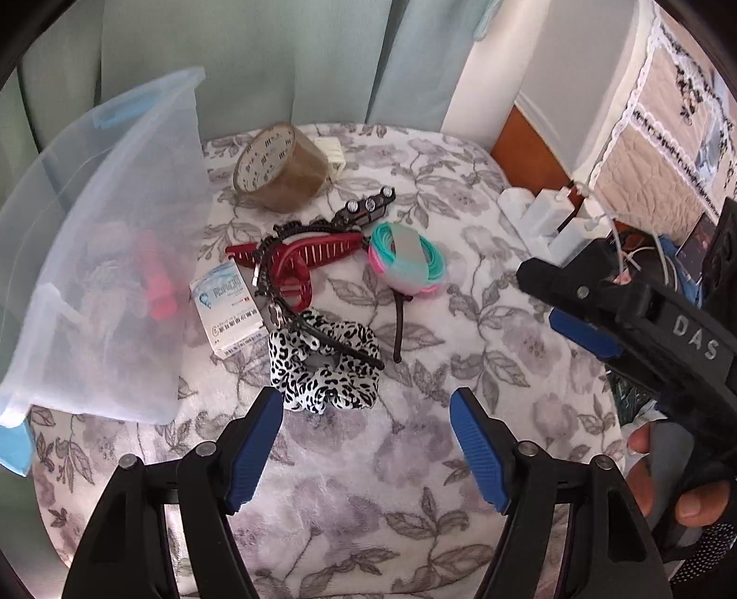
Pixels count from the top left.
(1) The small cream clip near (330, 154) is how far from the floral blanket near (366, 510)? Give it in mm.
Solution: 330 mm
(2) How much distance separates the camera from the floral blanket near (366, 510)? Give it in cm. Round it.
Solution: 16 cm
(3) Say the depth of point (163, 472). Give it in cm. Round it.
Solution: 6 cm
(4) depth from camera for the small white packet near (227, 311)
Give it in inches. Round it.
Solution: 8 in
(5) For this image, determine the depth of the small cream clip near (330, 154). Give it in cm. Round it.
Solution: 28 cm
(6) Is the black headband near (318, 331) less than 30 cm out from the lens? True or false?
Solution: true
